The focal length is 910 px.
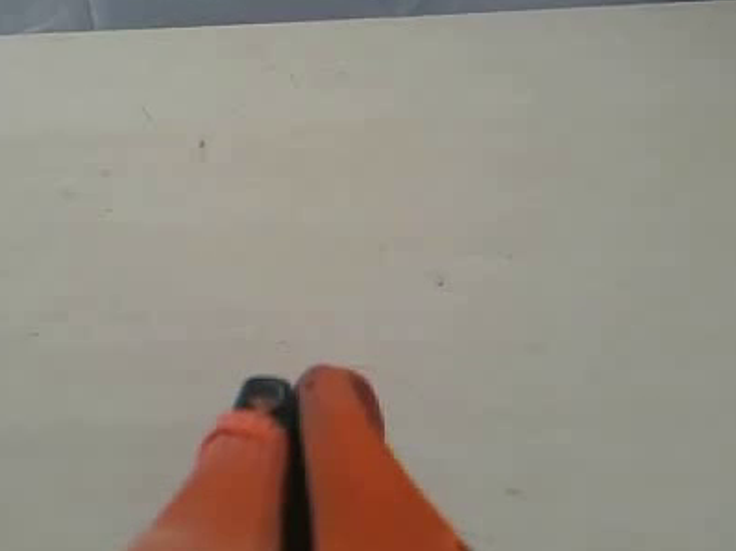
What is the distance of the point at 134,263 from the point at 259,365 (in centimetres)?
9.9

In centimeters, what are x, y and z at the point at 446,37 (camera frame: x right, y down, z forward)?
(5.6, -16.8, 63.7)

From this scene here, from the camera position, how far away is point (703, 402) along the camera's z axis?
1.206ft

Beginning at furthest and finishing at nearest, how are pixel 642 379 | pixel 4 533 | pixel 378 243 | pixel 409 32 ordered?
1. pixel 409 32
2. pixel 378 243
3. pixel 642 379
4. pixel 4 533

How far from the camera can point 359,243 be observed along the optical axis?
0.450 meters

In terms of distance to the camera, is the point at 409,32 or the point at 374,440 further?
the point at 409,32

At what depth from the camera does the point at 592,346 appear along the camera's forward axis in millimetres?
392

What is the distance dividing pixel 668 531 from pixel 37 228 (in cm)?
32.5

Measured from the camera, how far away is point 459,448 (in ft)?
1.146

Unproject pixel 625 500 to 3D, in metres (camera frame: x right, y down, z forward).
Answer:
(0.088, 0.077, 0.332)

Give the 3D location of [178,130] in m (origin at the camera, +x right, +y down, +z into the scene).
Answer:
(-0.115, -0.088, 0.542)

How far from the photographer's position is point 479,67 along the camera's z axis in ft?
1.958

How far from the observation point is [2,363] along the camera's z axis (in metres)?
0.387

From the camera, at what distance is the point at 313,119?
54.9cm

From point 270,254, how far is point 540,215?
137mm

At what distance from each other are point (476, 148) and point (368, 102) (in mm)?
84

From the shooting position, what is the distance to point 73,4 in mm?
746

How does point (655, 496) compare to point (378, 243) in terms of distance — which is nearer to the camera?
point (655, 496)

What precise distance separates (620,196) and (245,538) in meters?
0.427

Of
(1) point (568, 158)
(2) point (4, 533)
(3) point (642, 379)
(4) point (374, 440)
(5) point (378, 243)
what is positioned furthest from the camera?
(1) point (568, 158)

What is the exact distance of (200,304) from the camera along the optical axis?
1.360ft

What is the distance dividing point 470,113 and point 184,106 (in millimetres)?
180

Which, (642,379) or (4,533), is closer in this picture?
(4,533)
